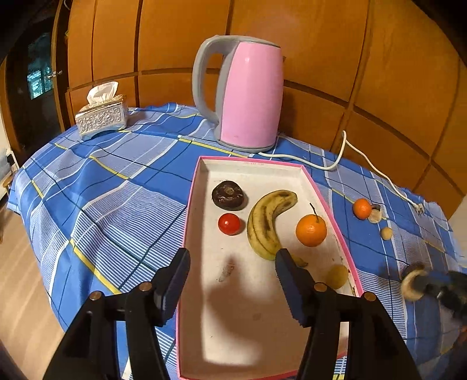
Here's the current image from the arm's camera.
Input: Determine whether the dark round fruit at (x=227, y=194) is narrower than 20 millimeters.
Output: No.
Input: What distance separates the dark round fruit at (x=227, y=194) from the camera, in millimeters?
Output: 234 millimeters.
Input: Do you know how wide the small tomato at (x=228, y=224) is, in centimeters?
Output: 2.8 centimeters.
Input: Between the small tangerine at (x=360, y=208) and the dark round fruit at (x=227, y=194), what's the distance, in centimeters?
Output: 23.8 centimeters.
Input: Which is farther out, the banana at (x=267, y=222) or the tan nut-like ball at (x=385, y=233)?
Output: The tan nut-like ball.
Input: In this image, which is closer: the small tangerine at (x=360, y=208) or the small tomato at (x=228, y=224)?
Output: The small tomato.
